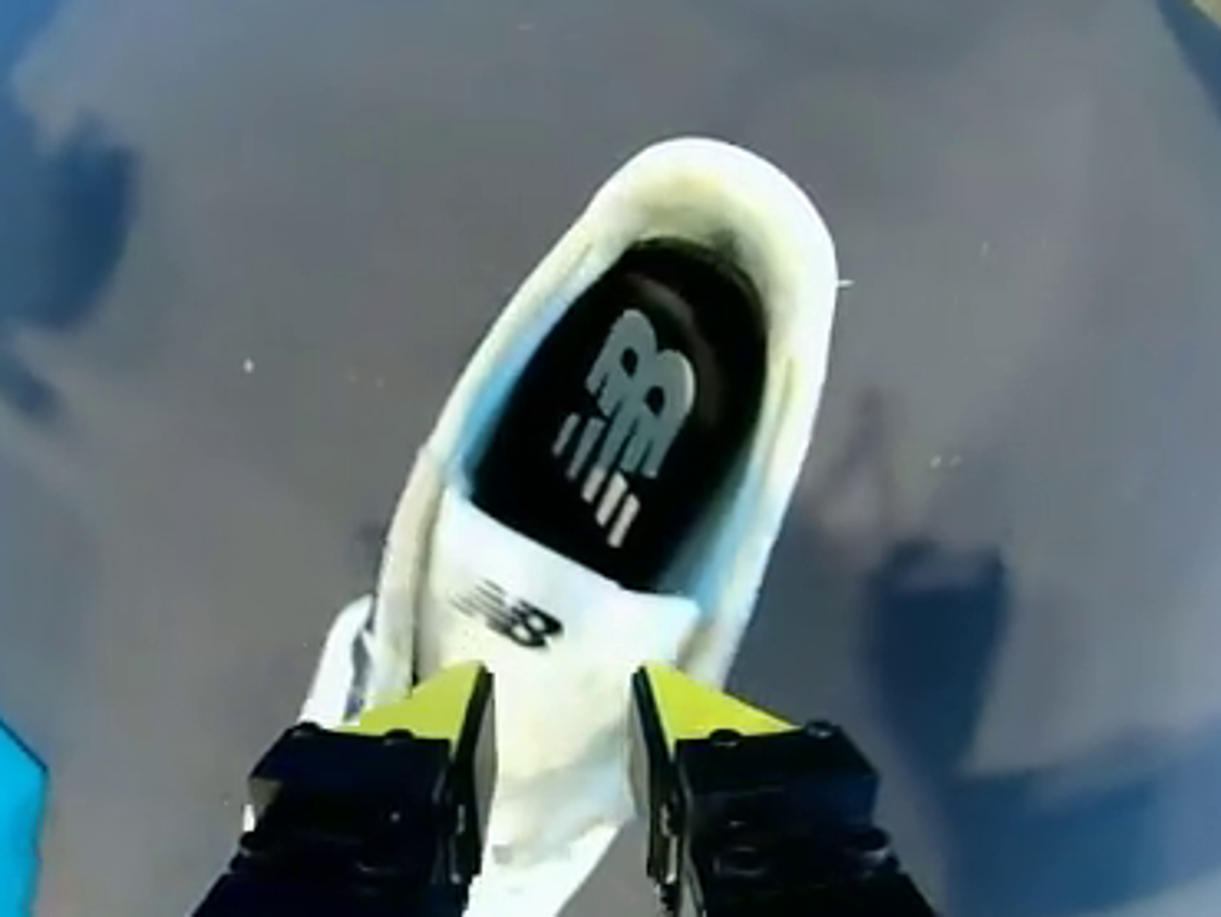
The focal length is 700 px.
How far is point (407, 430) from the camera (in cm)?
23.4
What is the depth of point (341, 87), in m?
0.25
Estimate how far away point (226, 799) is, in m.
0.23
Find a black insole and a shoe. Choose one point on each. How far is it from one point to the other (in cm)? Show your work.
Black insole: pixel (631, 413), depth ≈ 18.7 cm
Shoe: pixel (605, 473), depth ≈ 18.7 cm
Gap in the image plane ≈ 1.7 cm
Depth gap = 18.7 - 18.7 = 0.0 cm
Total distance = √(gap in the image plane² + depth gap²) = √(1.7² + 0.0²) = 1.7 cm
